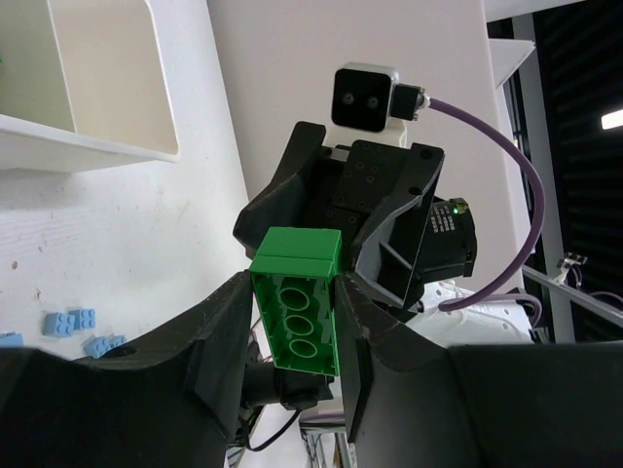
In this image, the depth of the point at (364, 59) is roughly 30.8 in.
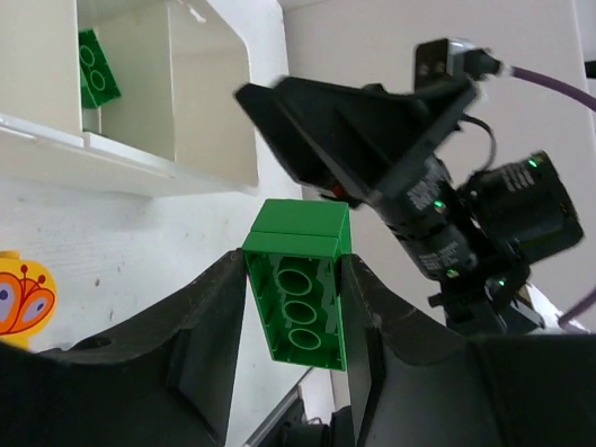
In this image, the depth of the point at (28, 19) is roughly 9.1 in.
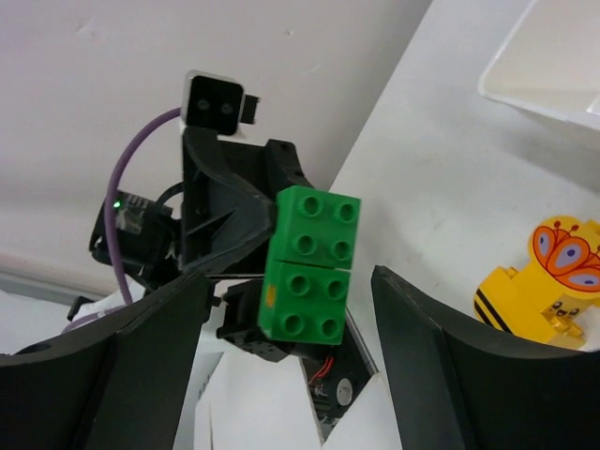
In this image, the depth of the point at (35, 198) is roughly 24.2 in.
